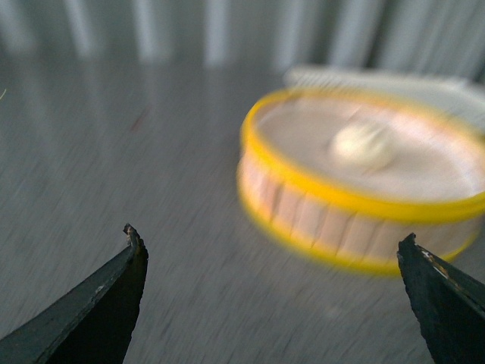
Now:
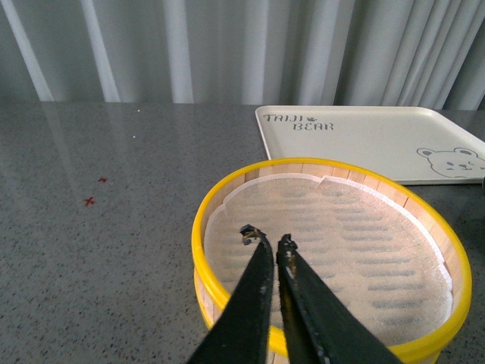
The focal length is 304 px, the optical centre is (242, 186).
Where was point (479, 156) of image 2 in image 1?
out of view
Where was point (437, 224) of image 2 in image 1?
out of view
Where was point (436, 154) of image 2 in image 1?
out of view
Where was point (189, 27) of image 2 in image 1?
out of view
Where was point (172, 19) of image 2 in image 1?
out of view
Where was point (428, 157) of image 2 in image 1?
out of view
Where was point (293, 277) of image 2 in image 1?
on the gripper
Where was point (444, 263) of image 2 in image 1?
out of view
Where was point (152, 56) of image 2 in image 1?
out of view
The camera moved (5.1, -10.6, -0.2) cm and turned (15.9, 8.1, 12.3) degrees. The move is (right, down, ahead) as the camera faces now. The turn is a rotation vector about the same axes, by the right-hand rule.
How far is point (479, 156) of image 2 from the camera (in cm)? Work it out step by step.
Same point in image 1: out of view, so can't triangulate
Estimated depth: about 50.9 cm
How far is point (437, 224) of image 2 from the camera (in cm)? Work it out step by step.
Same point in image 1: out of view, so can't triangulate
Estimated depth: about 26.4 cm
